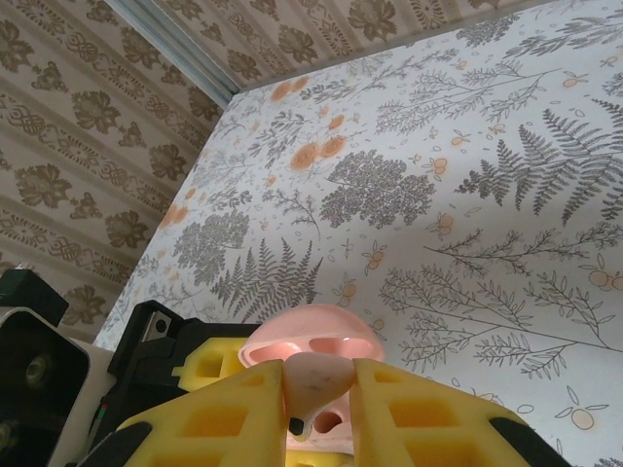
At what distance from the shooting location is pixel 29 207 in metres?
0.56

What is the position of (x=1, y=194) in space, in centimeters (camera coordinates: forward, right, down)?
(53.1, -44.2, -5.5)

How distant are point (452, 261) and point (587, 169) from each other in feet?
0.34

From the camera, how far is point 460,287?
26.2 centimetres

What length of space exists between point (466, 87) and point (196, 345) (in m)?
0.33

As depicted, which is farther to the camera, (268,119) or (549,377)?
(268,119)

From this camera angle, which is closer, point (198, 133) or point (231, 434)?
point (231, 434)

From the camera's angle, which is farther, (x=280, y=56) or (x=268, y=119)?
(x=280, y=56)

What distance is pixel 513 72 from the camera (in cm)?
32.5

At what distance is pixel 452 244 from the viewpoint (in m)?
0.28

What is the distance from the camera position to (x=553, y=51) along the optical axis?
310mm

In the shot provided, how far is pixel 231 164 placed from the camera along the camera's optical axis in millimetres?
566

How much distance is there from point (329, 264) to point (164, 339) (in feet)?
0.69

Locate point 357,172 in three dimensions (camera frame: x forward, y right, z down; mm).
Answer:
(385, 44, -61)

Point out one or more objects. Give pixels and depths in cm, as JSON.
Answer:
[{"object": "open case", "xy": [311, 340], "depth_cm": 11.4}]

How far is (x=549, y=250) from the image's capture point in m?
0.24

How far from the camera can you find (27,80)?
1.771 feet

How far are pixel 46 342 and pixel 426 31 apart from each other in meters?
0.49
